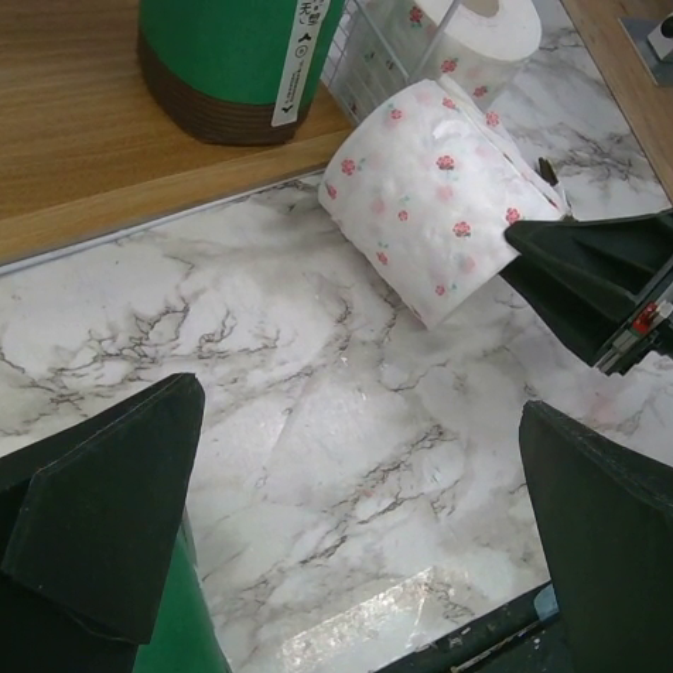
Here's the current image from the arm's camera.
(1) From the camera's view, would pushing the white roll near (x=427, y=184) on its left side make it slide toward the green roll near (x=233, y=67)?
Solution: no
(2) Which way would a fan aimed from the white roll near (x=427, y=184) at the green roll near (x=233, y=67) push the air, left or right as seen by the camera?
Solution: left
